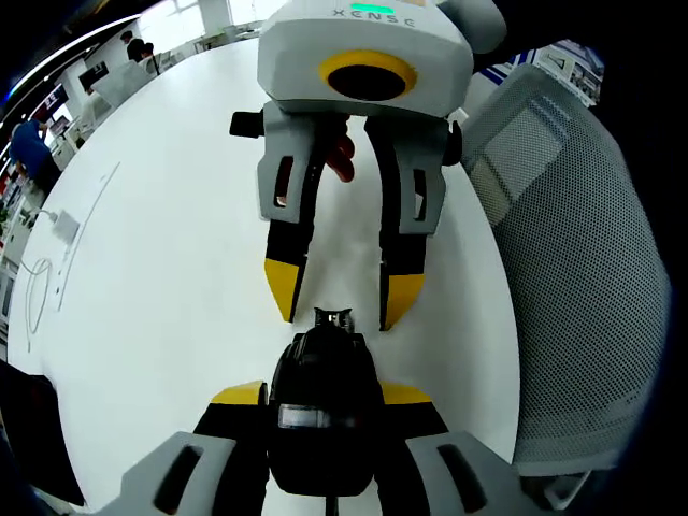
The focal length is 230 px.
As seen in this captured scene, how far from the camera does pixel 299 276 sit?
0.14 meters

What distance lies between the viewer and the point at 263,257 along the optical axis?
18.5cm

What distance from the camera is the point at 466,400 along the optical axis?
0.14 meters

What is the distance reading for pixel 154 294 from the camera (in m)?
0.17

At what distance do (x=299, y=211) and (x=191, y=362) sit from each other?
0.478 ft

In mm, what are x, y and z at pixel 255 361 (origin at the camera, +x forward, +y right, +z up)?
(152, -56, -65)

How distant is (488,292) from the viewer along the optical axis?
0.17 metres

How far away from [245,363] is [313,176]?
0.443 feet

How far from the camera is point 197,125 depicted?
29.0 centimetres

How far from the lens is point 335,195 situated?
0.21 meters

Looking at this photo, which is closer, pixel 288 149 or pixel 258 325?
pixel 288 149

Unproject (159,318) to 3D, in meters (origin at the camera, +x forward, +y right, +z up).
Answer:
(0.162, -0.156, -0.042)

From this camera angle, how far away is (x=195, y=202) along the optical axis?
0.697 ft

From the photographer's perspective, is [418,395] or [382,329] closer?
[418,395]

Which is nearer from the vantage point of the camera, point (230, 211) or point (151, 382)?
point (151, 382)

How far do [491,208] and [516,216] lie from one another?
0.04 meters

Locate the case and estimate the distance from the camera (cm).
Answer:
[323,414], 6.7 cm

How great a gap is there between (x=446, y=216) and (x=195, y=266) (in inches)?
9.67
